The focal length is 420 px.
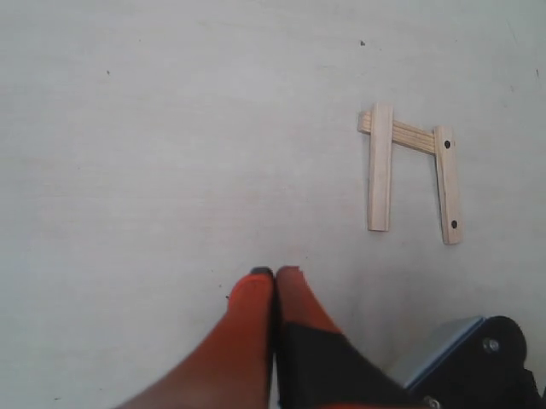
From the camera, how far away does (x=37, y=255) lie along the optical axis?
0.24 meters

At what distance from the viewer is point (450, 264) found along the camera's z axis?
15.62 inches

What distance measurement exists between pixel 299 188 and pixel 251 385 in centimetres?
27.2

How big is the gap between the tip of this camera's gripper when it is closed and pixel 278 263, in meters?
0.20

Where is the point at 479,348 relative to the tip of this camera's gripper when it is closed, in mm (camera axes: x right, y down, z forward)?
(97, 46, 83)

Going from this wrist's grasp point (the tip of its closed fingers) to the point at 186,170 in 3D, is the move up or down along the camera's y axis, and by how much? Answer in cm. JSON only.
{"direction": "up", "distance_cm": 4.2}

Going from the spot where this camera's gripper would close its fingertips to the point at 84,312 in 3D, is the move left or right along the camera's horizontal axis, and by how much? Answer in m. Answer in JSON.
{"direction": "left", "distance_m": 0.113}

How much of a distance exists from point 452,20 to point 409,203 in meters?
0.22

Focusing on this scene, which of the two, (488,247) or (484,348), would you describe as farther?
(488,247)

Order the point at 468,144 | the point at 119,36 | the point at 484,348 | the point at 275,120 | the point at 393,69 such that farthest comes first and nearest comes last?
the point at 468,144, the point at 393,69, the point at 275,120, the point at 119,36, the point at 484,348

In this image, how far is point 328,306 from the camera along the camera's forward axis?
33.0 centimetres

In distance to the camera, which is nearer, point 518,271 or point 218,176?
point 218,176

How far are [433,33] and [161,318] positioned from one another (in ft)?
1.24

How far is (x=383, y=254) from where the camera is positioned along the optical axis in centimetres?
36.2

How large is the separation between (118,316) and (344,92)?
0.25 m

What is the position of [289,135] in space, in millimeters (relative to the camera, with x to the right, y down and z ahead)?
(14, -40, 337)

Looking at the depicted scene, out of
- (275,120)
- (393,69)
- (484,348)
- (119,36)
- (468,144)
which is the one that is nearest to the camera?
(484,348)

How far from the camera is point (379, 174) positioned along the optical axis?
0.36 meters

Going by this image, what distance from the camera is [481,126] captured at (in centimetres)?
44.9

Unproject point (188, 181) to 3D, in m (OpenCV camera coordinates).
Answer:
(-0.058, -0.003, 0.293)

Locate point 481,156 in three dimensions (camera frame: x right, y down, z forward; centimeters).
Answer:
(21.8, -3.1, 44.2)

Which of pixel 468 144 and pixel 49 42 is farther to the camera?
pixel 468 144

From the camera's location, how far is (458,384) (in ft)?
0.65

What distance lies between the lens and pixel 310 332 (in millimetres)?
82

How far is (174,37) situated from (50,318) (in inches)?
7.92

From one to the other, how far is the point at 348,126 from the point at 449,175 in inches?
4.39

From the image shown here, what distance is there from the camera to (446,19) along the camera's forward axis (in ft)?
1.48
